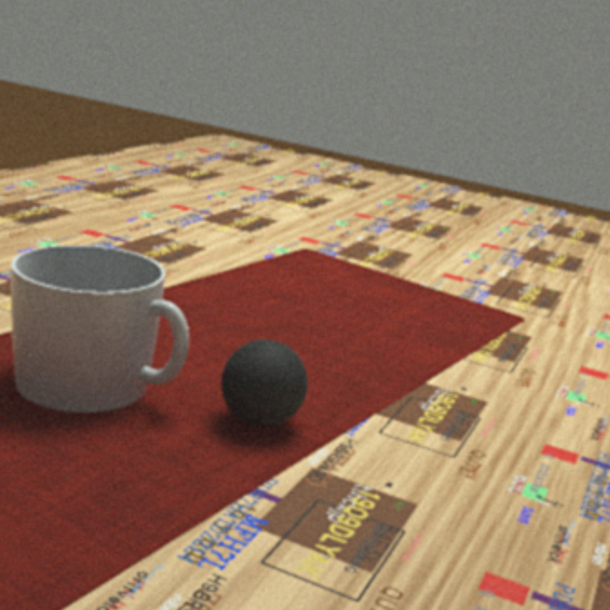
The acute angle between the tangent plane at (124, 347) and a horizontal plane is 86 degrees.
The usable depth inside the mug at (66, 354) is 0.080 m.
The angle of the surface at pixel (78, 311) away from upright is 1 degree.
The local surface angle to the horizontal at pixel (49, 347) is 86 degrees.
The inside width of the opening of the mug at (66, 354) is 0.093 m.
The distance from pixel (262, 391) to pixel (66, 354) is 0.123 m.
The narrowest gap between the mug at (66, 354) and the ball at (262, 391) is 0.025 m.
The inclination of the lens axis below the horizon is 19 degrees.
